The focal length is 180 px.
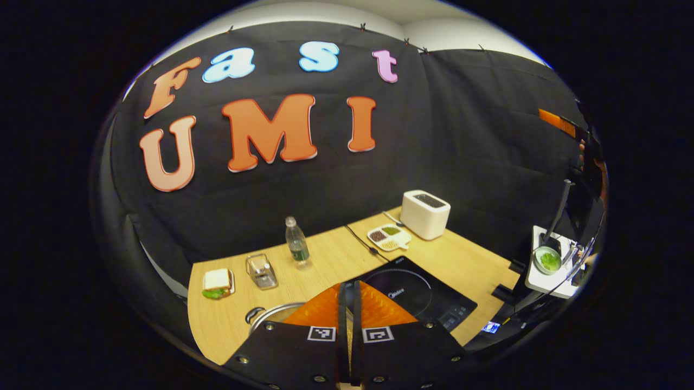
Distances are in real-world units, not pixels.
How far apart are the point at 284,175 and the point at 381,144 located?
48.9 cm

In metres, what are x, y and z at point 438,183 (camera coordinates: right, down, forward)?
(0.613, -0.112, 1.030)

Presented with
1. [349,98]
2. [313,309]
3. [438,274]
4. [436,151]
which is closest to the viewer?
[313,309]

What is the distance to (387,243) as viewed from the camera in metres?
0.613

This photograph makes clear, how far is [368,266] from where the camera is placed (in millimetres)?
526

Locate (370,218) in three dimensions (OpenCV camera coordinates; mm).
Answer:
(117, 114, 842)

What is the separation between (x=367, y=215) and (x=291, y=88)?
781 millimetres

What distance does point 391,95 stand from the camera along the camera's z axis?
721mm

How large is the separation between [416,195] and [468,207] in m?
0.500

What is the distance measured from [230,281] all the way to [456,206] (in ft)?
4.037

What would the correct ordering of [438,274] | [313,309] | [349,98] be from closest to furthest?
1. [313,309]
2. [438,274]
3. [349,98]

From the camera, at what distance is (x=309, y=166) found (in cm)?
66.1

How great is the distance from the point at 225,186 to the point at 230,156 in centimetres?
12.9

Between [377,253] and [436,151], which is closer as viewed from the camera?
[377,253]

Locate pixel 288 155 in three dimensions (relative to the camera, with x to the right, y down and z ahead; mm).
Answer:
(-210, -178, 589)

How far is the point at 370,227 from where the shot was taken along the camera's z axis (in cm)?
76.4

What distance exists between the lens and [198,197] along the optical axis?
48.3 cm

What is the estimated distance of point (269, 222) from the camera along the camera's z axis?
68.3cm

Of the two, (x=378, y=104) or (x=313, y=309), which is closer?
(x=313, y=309)

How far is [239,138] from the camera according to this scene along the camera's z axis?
0.469m

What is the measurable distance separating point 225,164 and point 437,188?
117.0 centimetres

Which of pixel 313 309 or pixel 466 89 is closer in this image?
pixel 313 309

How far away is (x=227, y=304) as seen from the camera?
0.329 meters
